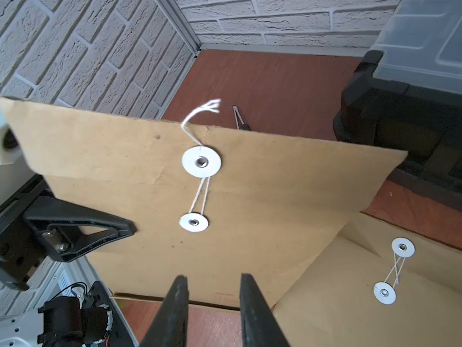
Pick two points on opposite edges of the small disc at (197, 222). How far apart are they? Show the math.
True size ≈ 2.4 cm
Edges: (179, 222), (208, 222)
Size in the image = 208 − 179 = 29 px
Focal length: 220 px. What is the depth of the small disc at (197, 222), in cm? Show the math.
Distance from the camera = focal length × true size ÷ size in the image = 220 × 2.4 ÷ 29 = 18.2 cm
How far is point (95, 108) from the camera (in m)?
0.619
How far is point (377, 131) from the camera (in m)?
0.244
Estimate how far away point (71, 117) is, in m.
0.126
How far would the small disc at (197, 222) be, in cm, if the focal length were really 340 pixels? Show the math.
Distance from the camera = focal length × true size ÷ size in the image = 340 × 2.4 ÷ 29 = 28.1 cm
